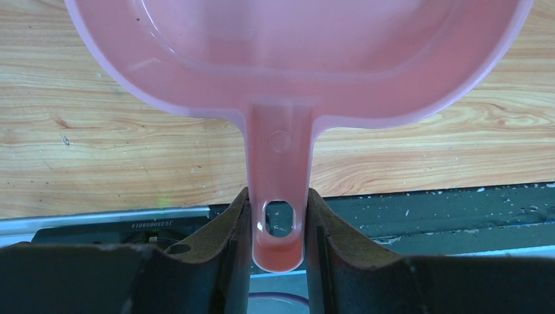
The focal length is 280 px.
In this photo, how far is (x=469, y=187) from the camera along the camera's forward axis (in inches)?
10.55

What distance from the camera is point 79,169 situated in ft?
0.66

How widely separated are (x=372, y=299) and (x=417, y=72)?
88 mm

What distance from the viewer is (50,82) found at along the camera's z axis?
0.521 feet

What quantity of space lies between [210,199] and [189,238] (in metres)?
0.16

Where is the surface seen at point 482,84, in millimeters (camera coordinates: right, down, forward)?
(137, -51, 192)

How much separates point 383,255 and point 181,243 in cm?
5.4

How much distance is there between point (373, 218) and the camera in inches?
11.01

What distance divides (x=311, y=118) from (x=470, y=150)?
19.4 cm

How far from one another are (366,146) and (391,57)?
0.11 meters

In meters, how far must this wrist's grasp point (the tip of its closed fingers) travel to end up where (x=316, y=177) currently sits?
0.09

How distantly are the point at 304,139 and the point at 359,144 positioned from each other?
117 mm

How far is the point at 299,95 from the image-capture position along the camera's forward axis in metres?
0.11

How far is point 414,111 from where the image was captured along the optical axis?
0.10 meters

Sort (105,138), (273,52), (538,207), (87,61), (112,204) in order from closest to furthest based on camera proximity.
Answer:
(273,52)
(87,61)
(105,138)
(112,204)
(538,207)

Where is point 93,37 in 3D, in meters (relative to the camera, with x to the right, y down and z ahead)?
(-0.063, -0.041, 0.093)

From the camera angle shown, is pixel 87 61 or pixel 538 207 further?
pixel 538 207

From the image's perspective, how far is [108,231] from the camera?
24.3cm

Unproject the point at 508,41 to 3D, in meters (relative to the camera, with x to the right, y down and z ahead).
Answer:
(0.066, -0.035, 0.082)

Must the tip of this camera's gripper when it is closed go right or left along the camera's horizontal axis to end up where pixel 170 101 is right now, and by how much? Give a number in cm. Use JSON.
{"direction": "left", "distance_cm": 4.0}

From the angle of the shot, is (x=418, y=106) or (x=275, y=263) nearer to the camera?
(x=418, y=106)

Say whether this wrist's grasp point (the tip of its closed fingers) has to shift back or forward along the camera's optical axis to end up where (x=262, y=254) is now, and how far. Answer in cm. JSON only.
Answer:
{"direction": "back", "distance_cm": 1.8}

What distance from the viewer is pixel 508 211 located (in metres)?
0.30

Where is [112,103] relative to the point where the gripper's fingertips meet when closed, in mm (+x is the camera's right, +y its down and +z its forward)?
(-103, -52, 22)

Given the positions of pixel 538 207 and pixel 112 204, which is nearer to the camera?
pixel 112 204

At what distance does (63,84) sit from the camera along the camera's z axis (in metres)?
0.16

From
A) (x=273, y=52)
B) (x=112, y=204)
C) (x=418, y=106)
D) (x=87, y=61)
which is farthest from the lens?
(x=112, y=204)
